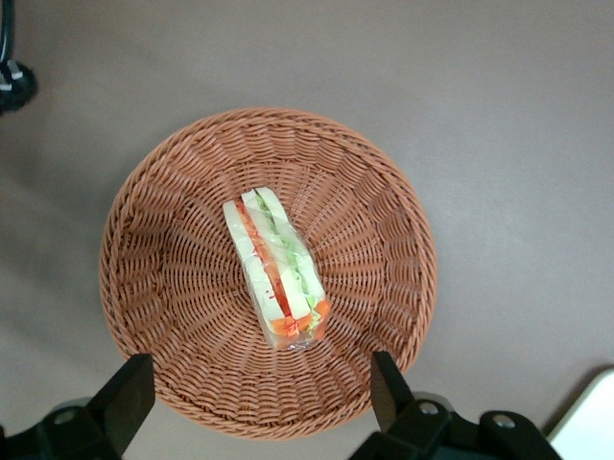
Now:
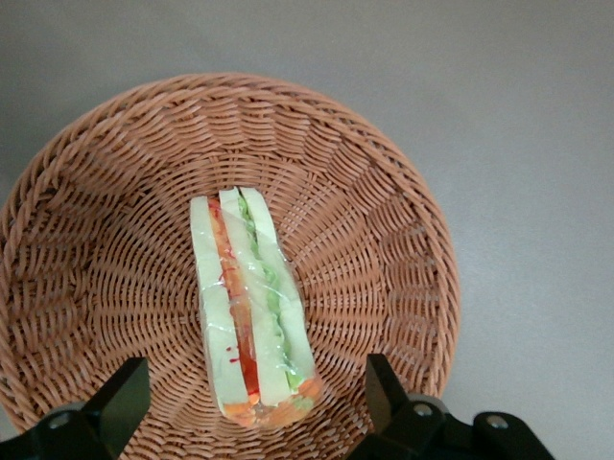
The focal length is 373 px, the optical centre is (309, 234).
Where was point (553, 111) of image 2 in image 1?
[486, 75]
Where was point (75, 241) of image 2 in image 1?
[149, 251]
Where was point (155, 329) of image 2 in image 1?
[217, 303]
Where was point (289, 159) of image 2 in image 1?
[287, 160]
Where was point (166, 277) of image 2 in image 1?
[217, 264]
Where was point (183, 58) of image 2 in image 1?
[195, 104]
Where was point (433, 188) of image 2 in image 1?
[402, 157]
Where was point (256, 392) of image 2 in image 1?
[290, 315]
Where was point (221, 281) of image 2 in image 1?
[254, 253]
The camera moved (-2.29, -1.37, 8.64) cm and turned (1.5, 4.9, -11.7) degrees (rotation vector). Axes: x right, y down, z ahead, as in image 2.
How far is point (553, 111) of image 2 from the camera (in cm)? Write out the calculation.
Match in image 1: (486, 75)
Lens distortion: small
With the camera's turn undone = (486, 75) rotated by (-1.5, -4.9, 11.7) degrees = (473, 126)
Parallax in x = 473 - 553 = -80 px
Pixels from centre = 473 - 309 = 164 px
Depth = (focal length * move right - pixels from centre * move ahead) / parallax = (373 * (-2.29) - 164 * 8.64) / (-80) = (-854.17 - 1416.96) / (-80) = -2271.13 / (-80) = 28.4 cm
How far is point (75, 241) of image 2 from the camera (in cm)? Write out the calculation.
Match in image 1: (149, 251)
Lens distortion: small
With the camera's turn undone = (149, 251) rotated by (-1.5, -4.9, 11.7) degrees = (109, 224)
Parallax in x = 109 - 75 = 34 px
Pixels from centre = 109 - 309 = -200 px
Depth = (focal length * move right - pixels from centre * move ahead) / parallax = (373 * (-2.29) - (-200) * 8.64) / 34 = (-854.17 - (-1728)) / 34 = 873.83 / 34 = 25.7 cm
